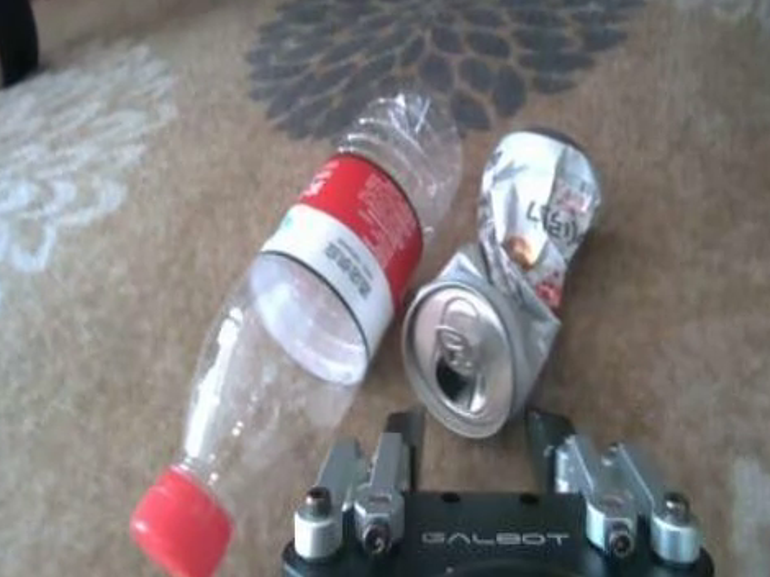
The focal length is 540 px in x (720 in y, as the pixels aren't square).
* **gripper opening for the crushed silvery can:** 52 millimetres
